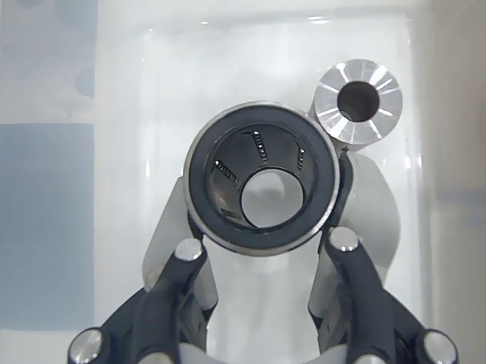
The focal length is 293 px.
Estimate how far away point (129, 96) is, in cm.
18.4
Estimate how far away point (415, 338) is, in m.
0.070
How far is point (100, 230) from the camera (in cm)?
18.0
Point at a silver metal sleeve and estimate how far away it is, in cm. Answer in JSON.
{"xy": [384, 101], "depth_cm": 12.3}
